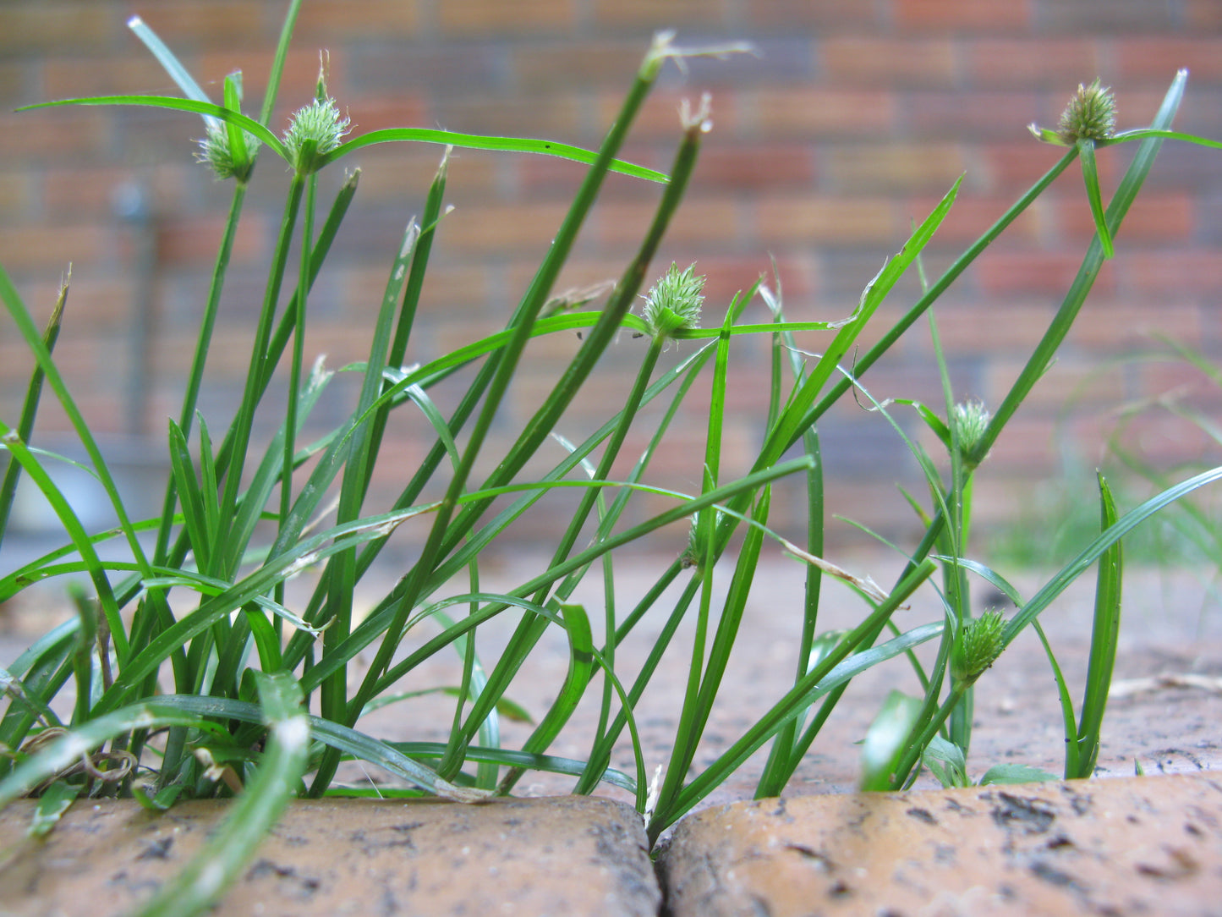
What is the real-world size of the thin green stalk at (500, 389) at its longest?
roughly 2.8 inches

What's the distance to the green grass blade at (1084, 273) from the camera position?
roughly 4.7 inches

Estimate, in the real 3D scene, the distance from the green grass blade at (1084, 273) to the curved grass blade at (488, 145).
roughly 2.5 inches

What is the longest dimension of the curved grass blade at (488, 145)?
roughly 1.4 inches

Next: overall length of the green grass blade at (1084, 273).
roughly 1.8 inches

